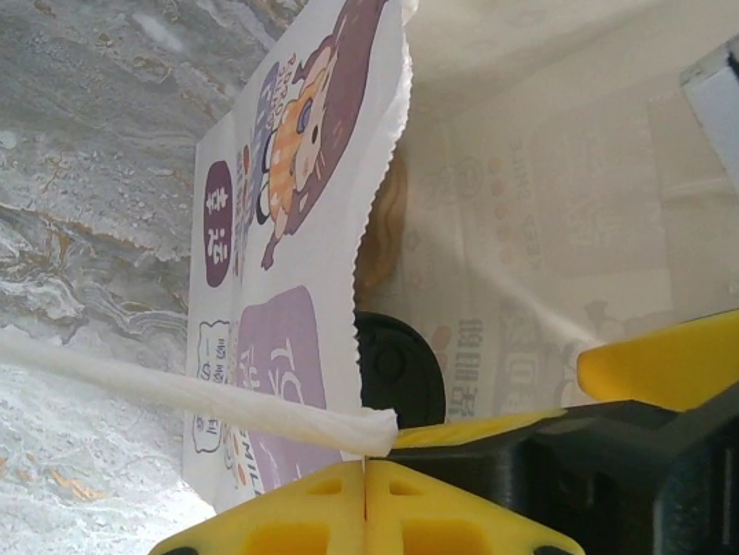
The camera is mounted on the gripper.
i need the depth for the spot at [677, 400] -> Approx. 17.2 centimeters.
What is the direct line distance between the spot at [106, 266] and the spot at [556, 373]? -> Approx. 25.1 centimeters.
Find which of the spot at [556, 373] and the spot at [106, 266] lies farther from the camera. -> The spot at [106, 266].
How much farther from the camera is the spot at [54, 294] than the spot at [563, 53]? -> Approx. 6.8 centimeters.
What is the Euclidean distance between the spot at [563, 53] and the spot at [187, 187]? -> Approx. 22.8 centimeters.
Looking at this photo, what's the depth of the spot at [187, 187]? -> Approx. 33.8 centimeters.
